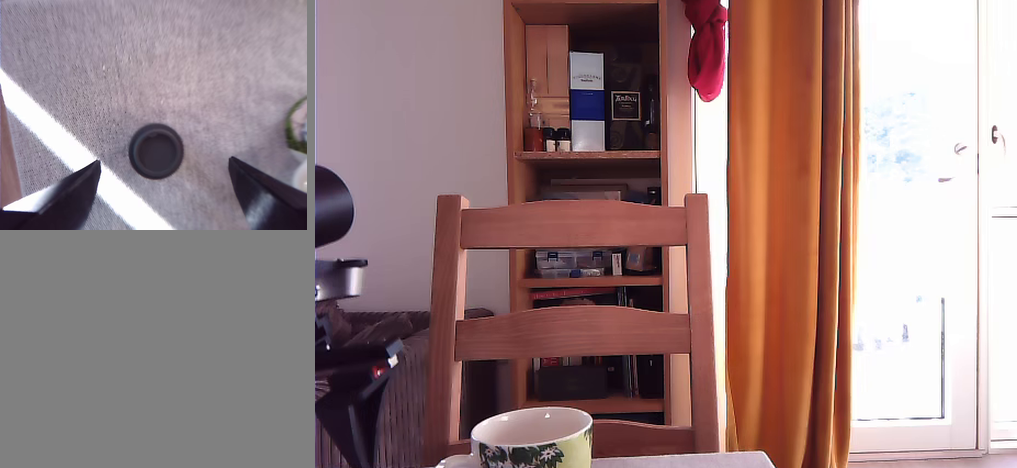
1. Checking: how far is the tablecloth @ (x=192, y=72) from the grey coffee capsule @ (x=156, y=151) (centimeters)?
Around 7.7 cm.
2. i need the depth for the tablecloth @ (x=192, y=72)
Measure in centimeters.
Around 17.9 cm.
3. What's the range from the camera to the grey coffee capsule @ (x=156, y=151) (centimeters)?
Around 13.9 cm.
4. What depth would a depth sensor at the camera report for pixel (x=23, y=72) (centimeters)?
Around 16.4 cm.
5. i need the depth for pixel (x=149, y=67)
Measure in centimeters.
Around 17.5 cm.
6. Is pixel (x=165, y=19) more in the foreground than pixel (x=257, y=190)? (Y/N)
N.
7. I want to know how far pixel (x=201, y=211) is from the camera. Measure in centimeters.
Around 18.6 cm.
